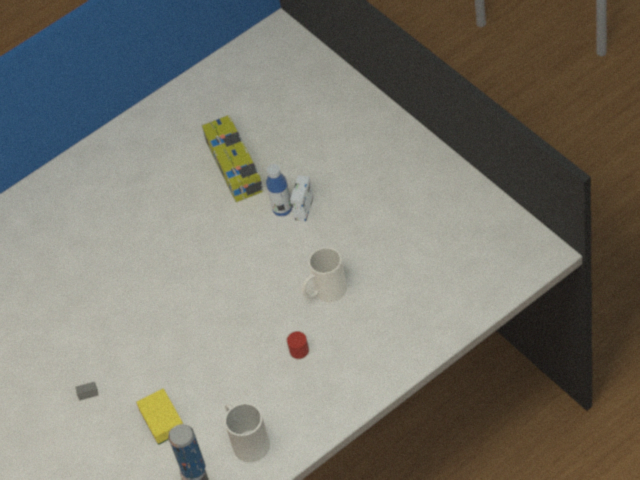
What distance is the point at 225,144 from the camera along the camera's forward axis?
418.7 cm

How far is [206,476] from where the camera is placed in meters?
3.592

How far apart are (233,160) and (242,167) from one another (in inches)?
1.28

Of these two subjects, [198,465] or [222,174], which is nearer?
[198,465]

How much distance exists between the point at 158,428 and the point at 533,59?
1.968 meters

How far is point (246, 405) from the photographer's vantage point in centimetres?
369.1

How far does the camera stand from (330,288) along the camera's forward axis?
3913 mm

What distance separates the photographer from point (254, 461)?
3.727 m

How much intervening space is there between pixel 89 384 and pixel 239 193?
0.598 metres

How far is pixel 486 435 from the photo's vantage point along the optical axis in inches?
175.01

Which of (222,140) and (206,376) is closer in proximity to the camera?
(206,376)

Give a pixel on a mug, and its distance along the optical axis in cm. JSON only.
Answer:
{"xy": [247, 432], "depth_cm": 377.0}

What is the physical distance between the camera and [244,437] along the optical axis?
143.59 inches

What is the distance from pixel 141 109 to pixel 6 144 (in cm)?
37.4

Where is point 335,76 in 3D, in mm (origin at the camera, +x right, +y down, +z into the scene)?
(38, -406, 4368)

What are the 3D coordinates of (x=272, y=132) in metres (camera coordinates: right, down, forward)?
(-0.116, -0.261, 4.283)

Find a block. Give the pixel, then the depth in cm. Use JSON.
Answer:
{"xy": [86, 391], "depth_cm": 385.8}

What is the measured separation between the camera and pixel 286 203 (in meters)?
4.090

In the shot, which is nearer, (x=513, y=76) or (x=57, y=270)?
(x=57, y=270)
